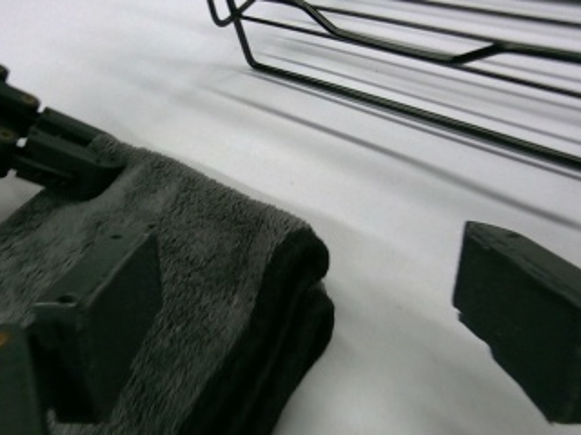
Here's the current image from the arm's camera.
the surface at [571, 125] distance from viewpoint: 17.0 centimeters
pixel of the towel: [196, 236]
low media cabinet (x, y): No low media cabinet in view
